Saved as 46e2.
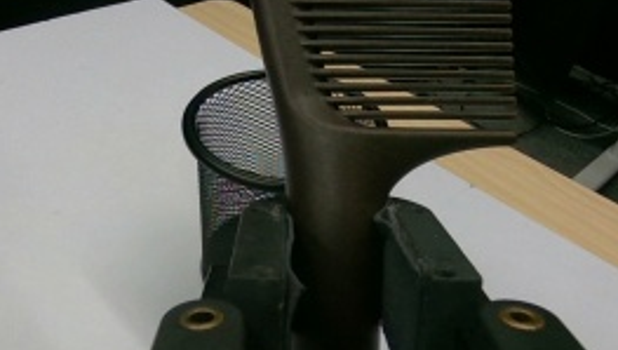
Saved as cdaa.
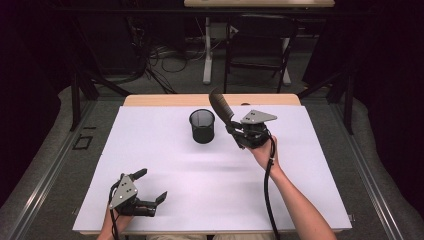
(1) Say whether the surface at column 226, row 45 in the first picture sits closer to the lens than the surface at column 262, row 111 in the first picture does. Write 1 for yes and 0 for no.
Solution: 0
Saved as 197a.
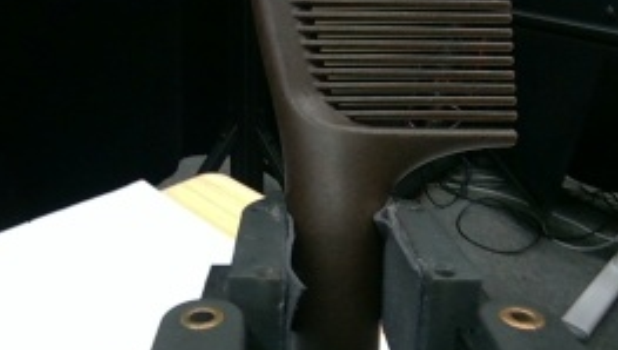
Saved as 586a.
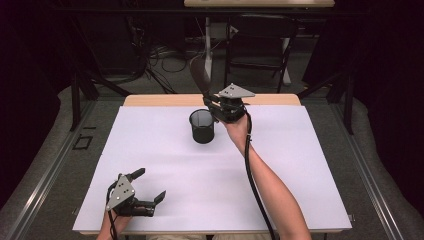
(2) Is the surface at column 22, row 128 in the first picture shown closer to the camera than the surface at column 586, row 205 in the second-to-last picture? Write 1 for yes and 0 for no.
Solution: 1
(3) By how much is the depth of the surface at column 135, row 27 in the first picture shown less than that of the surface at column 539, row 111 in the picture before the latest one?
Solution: 1.027 meters
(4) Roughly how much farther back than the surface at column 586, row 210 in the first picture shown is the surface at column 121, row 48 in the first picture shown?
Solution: 0.082 meters
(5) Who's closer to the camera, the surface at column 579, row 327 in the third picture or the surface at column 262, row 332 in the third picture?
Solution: the surface at column 262, row 332 in the third picture
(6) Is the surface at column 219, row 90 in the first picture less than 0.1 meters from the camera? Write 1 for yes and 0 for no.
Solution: 0
